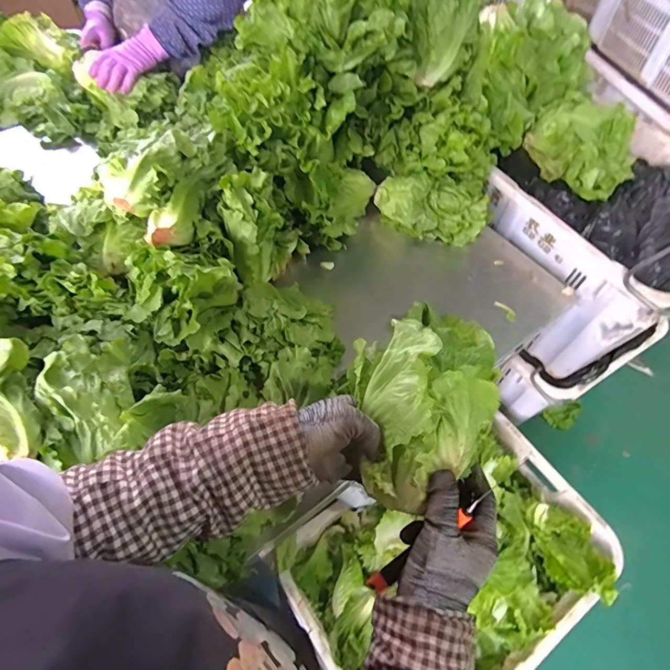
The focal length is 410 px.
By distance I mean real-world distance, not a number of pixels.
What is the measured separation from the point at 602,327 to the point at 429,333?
59.2 centimetres

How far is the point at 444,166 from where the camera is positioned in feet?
2.49

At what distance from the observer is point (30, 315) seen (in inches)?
23.00

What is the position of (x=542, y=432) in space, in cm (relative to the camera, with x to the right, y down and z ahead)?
(76.5, 35.8, 151.5)

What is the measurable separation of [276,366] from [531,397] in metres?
0.79

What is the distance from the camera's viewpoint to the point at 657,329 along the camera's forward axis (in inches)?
41.22

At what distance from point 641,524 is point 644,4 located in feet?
5.02

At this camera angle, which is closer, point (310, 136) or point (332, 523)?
point (310, 136)

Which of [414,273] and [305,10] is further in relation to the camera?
[414,273]

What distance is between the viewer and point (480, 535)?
341 millimetres

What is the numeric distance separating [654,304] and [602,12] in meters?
1.08

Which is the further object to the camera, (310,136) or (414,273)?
(414,273)

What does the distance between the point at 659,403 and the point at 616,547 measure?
0.89m

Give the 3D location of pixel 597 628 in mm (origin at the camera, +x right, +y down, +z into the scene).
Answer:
(779, 871, 1222)

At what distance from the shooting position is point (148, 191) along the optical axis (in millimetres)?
583

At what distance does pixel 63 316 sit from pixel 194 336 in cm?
19.4

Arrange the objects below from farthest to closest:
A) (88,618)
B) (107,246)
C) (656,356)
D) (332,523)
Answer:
1. (656,356)
2. (332,523)
3. (107,246)
4. (88,618)

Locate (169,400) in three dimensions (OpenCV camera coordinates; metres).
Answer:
(-0.194, 0.076, 0.482)

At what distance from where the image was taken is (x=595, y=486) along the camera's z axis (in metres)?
1.39

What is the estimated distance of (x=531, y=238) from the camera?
84.7 cm

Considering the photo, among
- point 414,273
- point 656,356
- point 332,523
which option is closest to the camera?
point 414,273

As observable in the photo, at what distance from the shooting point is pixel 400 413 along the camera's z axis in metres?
0.36

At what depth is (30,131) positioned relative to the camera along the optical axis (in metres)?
0.94
